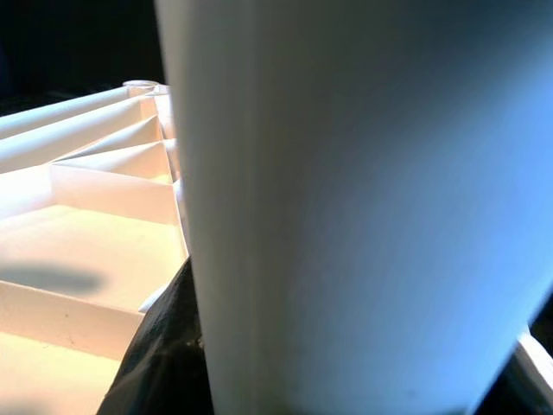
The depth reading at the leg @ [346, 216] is 52mm.
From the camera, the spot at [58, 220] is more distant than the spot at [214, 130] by 171mm.
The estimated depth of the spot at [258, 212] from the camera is 53mm.
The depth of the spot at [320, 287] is 57mm.
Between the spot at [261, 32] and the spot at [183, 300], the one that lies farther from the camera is the spot at [183, 300].
